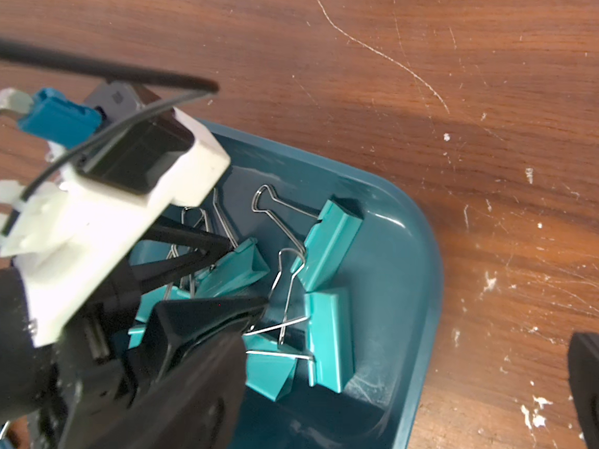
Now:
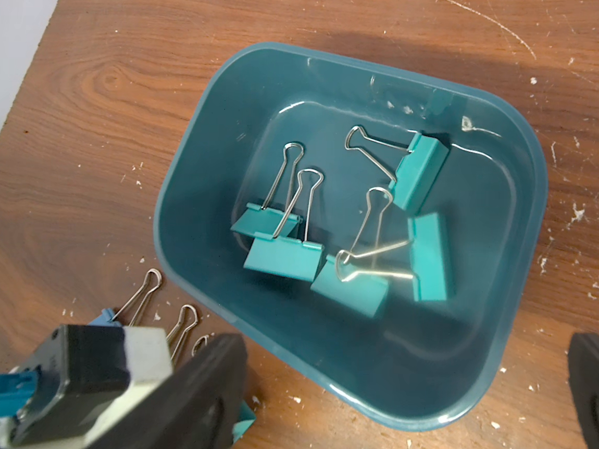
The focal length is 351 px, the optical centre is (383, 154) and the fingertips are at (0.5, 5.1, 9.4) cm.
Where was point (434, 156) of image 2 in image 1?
[345, 227]
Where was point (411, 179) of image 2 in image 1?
[321, 251]
